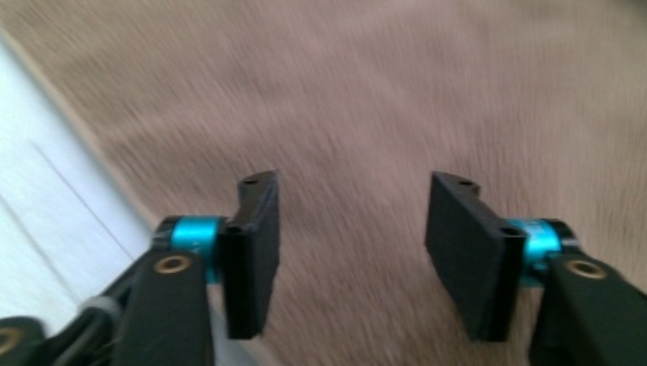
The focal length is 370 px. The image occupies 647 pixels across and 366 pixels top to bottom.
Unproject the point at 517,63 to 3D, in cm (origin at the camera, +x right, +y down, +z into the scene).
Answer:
(10.8, -6.7, 20.6)

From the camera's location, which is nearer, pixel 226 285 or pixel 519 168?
pixel 226 285

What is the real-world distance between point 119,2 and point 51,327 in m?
0.169

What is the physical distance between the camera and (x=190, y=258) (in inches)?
2.79

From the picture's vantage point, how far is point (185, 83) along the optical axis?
0.563ft

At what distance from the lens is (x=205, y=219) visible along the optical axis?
0.278 feet

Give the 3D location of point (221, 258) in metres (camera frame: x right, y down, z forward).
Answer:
(-0.021, 0.015, 0.074)

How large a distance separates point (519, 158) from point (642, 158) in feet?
0.212

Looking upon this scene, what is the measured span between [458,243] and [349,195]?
0.066 m

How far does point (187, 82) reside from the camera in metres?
0.172

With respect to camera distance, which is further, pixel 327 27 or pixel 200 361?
pixel 327 27

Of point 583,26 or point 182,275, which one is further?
point 583,26

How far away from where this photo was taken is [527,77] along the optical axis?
20.0 cm

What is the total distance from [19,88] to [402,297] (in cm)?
18.5

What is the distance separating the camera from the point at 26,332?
55 mm

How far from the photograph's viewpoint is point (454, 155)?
16.6cm

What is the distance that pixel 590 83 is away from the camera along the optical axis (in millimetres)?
203
